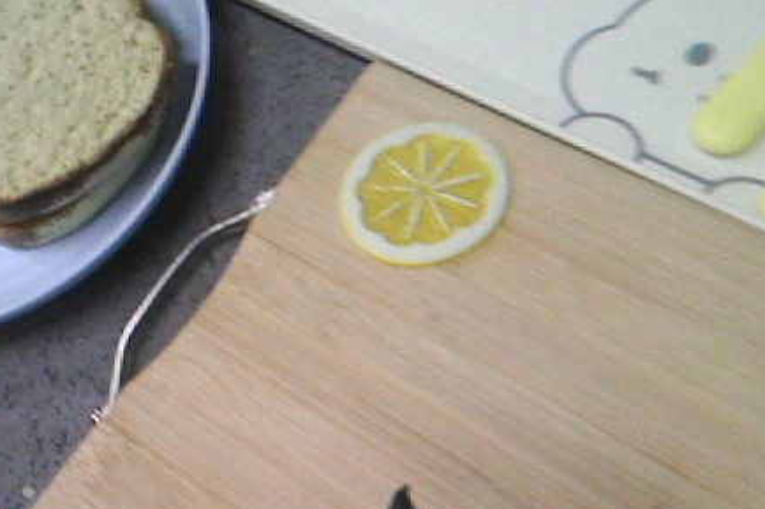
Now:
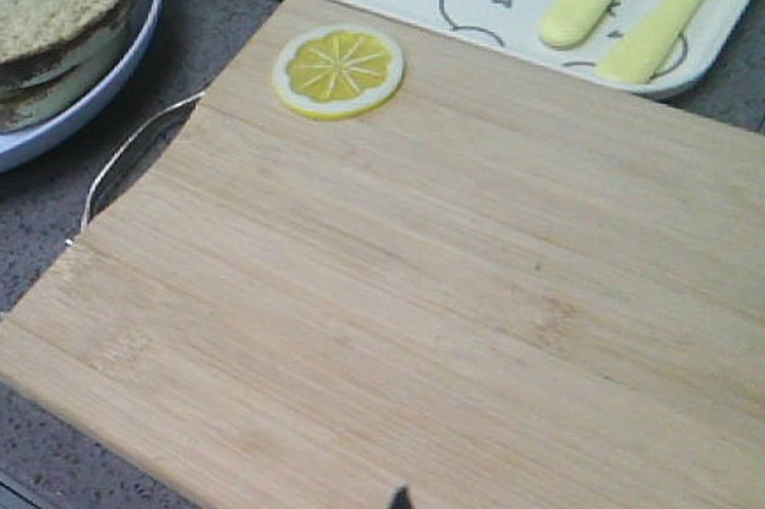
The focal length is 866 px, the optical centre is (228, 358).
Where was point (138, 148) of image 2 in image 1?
[176, 276]
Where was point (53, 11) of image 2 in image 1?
[72, 122]
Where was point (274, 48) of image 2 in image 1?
[344, 153]
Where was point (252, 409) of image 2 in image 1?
out of view
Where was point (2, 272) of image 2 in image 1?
[25, 431]
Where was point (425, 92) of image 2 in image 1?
[527, 232]
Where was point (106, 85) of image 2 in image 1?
[137, 213]
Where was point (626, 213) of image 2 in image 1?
out of view
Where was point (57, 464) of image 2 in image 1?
out of view
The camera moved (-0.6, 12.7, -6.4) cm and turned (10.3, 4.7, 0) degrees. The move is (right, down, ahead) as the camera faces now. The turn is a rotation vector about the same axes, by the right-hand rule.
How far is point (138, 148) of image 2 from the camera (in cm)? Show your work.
Same point in image 1: (176, 276)
Lens distortion: small
With the camera's turn undone = (176, 276) rotated by (-10.3, -4.7, 0) degrees = (104, 432)
Shift in y = 432 - 148 = 284 px
Pixels from centre = 432 - 358 = 74 px
Depth = (focal length * move down - pixels from centre * move ahead) / shift = (866 * 12.7 - 74 * (-6.4)) / 284 = (10998.2 - (-473.6)) / 284 = 11471.8 / 284 = 40.4 cm
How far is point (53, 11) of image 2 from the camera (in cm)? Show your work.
Same point in image 1: (72, 122)
Lens distortion: small
With the camera's turn undone = (72, 122) rotated by (-10.3, -4.7, 0) degrees = (3, 280)
Shift in y = 280 - 11 = 269 px
Pixels from centre = 280 - 358 = -78 px
Depth = (focal length * move down - pixels from centre * move ahead) / shift = (866 * 12.7 - (-78) * (-6.4)) / 269 = (10998.2 - 499.2) / 269 = 10499 / 269 = 39.0 cm
